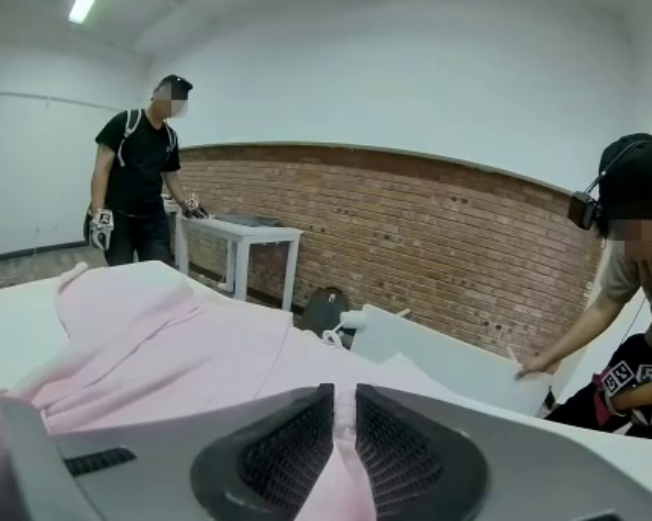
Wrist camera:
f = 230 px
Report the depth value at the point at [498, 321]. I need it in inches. 50.3in.
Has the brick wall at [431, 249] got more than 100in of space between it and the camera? Nope.
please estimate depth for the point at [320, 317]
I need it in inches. 63.9in.
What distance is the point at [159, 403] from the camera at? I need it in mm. 167mm.
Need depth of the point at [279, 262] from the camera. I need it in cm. 199.5cm.
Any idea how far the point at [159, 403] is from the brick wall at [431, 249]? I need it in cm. 155.1cm.
